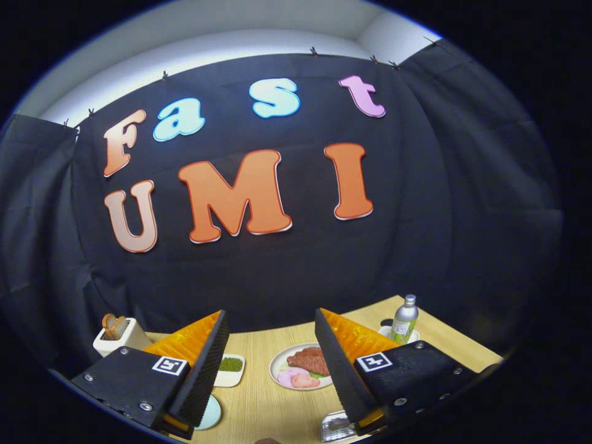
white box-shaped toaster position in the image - (133, 338)
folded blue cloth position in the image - not found
